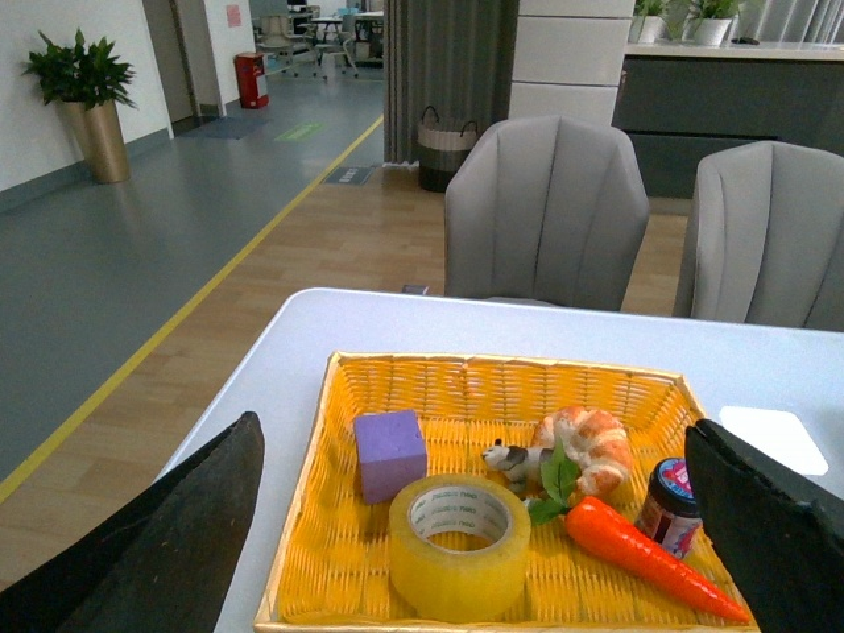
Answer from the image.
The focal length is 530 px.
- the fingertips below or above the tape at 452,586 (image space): Above.
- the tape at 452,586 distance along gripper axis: 14.7 cm.
